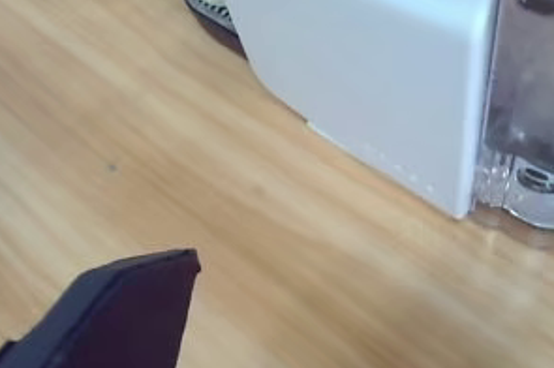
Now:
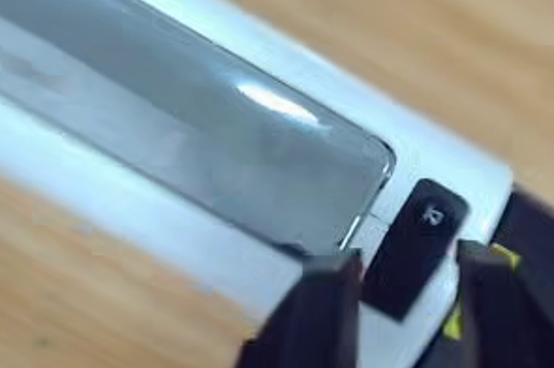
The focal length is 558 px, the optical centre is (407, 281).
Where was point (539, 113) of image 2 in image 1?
out of view
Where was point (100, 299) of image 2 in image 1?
[181, 133]
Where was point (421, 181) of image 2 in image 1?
out of view
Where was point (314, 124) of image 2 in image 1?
out of view
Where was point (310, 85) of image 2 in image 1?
out of view
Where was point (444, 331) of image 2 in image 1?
out of view
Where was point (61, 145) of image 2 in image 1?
out of view
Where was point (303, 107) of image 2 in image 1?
out of view
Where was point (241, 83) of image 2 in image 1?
out of view
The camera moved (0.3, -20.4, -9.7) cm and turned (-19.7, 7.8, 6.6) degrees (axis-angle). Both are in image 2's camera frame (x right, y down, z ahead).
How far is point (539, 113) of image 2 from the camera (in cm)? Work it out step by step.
Same point in image 1: out of view, so can't triangulate
Estimated depth: about 41.4 cm
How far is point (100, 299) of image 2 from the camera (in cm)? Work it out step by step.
Same point in image 1: (181, 133)
Lens distortion: small
Without the rotation = (181, 133) rotated by (19.7, -7.8, -6.6) degrees = (4, -84)
Disparity in y = -84 - 299 = -383 px
Pixels from centre = -84 - 281 = -365 px
Depth = (focal length * move down - pixels from centre * move ahead) / disparity = (558 * (-20.4) - (-365) * (-9.7)) / (-383) = (-11383.2 - 3540.5) / (-383) = -14923.7 / (-383) = 39.0 cm
